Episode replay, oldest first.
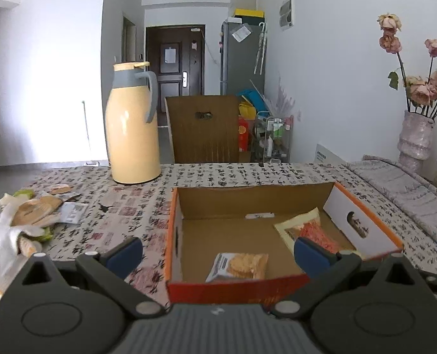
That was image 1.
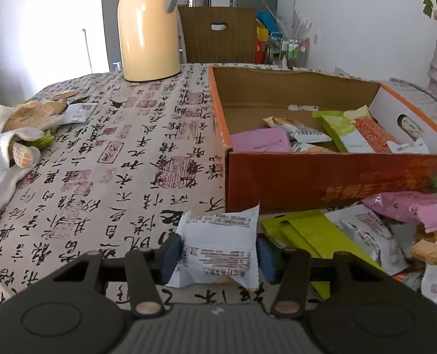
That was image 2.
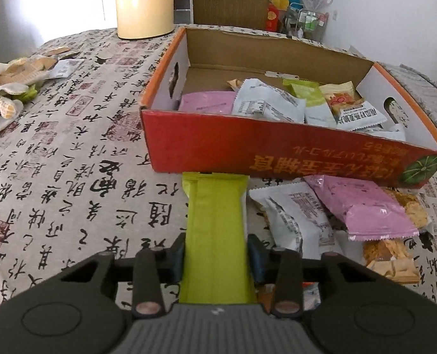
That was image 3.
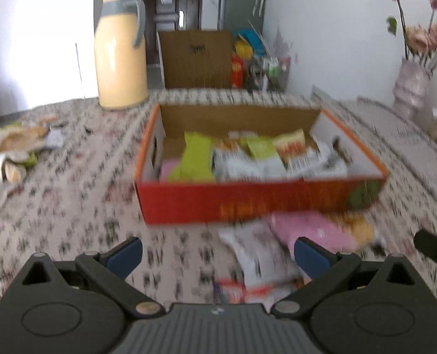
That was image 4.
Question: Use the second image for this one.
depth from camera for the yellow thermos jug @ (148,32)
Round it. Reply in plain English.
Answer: Looking through the camera, the yellow thermos jug @ (148,32) is about 17 inches away.

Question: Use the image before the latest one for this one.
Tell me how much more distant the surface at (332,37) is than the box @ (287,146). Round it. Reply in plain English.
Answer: The additional distance from the camera to the surface at (332,37), beyond the box @ (287,146), is 52 inches.

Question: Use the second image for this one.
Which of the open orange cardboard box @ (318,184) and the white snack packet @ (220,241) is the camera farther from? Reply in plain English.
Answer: Between the open orange cardboard box @ (318,184) and the white snack packet @ (220,241), the greater distance from the camera belongs to the open orange cardboard box.

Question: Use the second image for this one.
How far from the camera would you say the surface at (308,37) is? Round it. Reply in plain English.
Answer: The z-distance from the camera to the surface at (308,37) is 68 inches.

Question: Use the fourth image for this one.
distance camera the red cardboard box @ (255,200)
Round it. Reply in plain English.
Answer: The range from the camera to the red cardboard box @ (255,200) is 10 inches.

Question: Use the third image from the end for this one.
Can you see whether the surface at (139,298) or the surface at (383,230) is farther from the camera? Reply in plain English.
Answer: Measured from the camera, the farther of the surface at (139,298) and the surface at (383,230) is the surface at (383,230).

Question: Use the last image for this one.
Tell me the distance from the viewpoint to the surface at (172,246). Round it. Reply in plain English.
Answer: As far as I can tell, the surface at (172,246) is 10 inches from the camera.

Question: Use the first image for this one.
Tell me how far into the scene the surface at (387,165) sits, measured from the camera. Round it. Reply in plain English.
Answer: As far as I can tell, the surface at (387,165) is 27 inches from the camera.

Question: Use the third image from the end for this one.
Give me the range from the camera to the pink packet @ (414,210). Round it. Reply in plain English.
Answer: The pink packet @ (414,210) has a depth from the camera of 6 inches.

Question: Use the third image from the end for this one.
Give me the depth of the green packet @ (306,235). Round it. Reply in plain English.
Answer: The green packet @ (306,235) lies at roughly 6 inches from the camera.

